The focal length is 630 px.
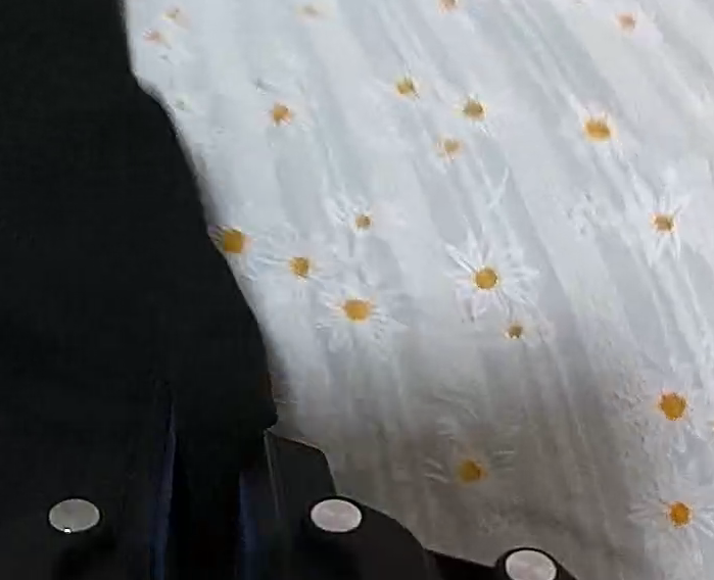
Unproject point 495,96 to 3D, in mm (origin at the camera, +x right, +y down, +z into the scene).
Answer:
(32, -41, 132)

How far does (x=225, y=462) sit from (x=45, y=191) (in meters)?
0.087

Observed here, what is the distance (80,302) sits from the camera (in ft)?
0.418

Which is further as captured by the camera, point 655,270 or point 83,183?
point 83,183

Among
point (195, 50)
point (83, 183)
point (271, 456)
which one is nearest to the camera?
point (271, 456)

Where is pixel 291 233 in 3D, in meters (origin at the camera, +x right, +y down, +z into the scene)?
(-0.014, -0.012, 0.135)

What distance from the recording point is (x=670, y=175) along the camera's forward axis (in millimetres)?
112

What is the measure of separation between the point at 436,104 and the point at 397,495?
8.3 centimetres

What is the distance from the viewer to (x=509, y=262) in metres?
0.117

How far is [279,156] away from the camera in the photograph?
14.5 cm

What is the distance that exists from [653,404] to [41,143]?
0.157 meters

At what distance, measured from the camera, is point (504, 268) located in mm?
117

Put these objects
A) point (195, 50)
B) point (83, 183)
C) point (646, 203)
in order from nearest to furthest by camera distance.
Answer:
1. point (646, 203)
2. point (83, 183)
3. point (195, 50)

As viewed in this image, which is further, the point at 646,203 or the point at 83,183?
the point at 83,183

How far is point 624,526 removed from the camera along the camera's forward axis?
0.303ft

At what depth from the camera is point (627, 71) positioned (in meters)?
0.124

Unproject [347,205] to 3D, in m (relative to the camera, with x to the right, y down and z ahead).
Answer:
(-0.002, -0.018, 0.133)

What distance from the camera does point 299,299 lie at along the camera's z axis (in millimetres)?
128

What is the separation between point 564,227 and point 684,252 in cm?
2.5

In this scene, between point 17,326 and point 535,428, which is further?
point 17,326

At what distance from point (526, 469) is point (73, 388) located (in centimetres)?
9.0

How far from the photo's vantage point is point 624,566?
0.294ft

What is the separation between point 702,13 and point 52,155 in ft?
0.556
